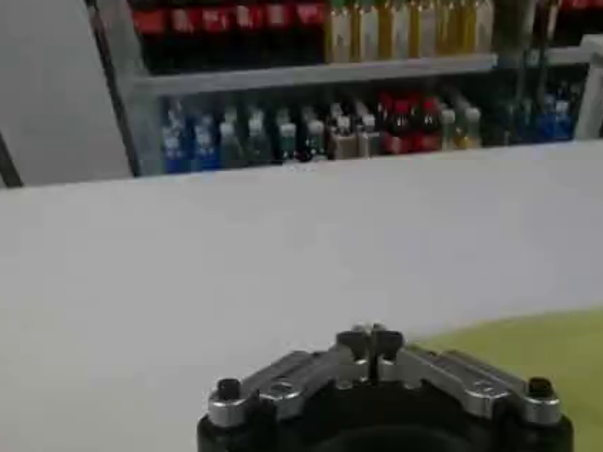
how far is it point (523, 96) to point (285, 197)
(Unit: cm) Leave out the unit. 94.4
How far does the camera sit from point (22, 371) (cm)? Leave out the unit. 28.4
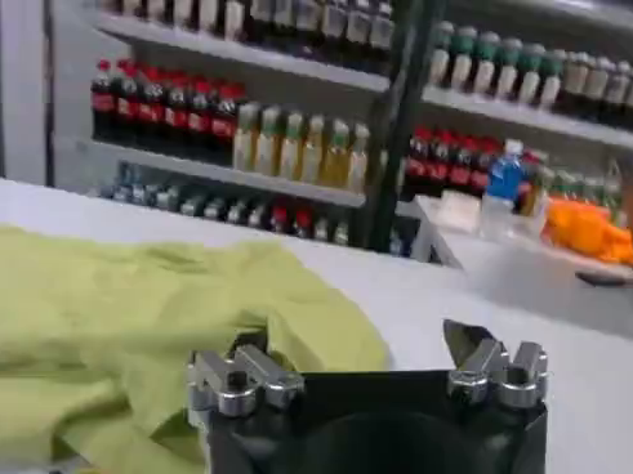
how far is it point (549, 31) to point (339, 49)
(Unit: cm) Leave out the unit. 73.9
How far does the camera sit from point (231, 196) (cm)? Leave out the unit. 159.3
